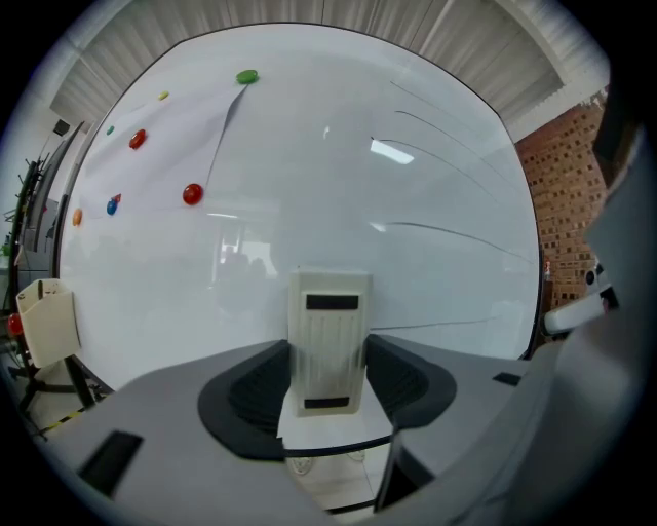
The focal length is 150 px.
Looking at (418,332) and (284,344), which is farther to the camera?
(418,332)

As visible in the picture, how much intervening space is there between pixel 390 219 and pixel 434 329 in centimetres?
14.6

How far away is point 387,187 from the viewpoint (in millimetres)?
160

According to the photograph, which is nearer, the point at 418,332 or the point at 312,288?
the point at 312,288

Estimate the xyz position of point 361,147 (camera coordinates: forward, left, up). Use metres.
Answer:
(0.158, -0.040, 0.137)

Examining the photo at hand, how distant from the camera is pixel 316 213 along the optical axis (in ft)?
0.475

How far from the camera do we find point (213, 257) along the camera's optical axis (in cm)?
12.7

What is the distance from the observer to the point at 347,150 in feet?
0.508

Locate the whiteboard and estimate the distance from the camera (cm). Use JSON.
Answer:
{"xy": [307, 185], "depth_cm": 14.5}

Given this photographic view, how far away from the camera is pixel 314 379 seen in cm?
9.1

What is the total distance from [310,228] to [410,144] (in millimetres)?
191

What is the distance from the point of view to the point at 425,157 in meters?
0.177

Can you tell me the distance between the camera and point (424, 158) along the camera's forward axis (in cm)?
17.6

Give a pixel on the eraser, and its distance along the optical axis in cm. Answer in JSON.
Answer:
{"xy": [329, 328], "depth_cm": 9.1}

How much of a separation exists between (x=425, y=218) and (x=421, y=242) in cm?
3.3

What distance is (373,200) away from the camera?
0.512ft

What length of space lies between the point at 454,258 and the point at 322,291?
19.1 cm

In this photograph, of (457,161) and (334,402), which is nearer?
(334,402)

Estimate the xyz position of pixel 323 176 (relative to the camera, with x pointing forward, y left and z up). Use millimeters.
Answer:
(148, 5, 88)
